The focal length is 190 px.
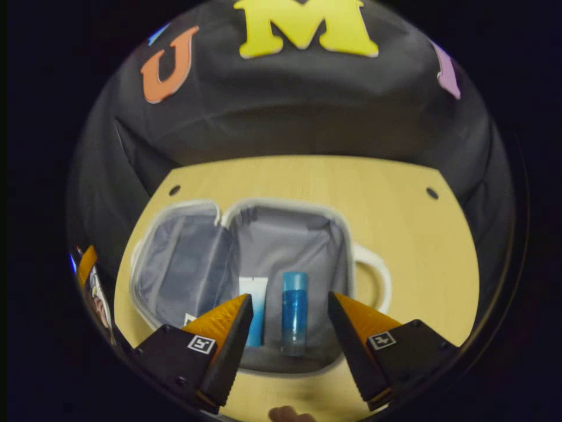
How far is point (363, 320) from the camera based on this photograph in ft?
0.29

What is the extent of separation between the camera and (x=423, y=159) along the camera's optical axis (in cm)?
53.8

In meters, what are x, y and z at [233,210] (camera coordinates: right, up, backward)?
(-0.085, 0.003, -0.338)

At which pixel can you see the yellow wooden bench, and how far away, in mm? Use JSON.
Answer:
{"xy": [417, 234], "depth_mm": 350}

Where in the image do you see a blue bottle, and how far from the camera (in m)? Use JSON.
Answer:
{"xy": [294, 314], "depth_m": 0.232}

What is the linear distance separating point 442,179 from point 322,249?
1.752ft

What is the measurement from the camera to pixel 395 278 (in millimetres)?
292

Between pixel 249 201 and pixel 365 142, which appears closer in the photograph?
pixel 249 201

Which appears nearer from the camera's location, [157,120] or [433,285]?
[433,285]

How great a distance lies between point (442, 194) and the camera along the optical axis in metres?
0.43

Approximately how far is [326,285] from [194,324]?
23.8cm

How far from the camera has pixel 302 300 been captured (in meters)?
0.25

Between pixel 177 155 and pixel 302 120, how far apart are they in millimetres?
430

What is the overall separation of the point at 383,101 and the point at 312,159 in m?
0.30

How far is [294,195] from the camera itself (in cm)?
46.8

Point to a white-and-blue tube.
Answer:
(258, 305)

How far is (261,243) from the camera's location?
1.129 ft

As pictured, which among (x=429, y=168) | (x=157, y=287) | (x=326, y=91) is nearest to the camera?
(x=157, y=287)

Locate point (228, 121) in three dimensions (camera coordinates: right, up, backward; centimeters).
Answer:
(-16.0, 31.3, -51.7)

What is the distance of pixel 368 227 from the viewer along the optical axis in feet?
1.25
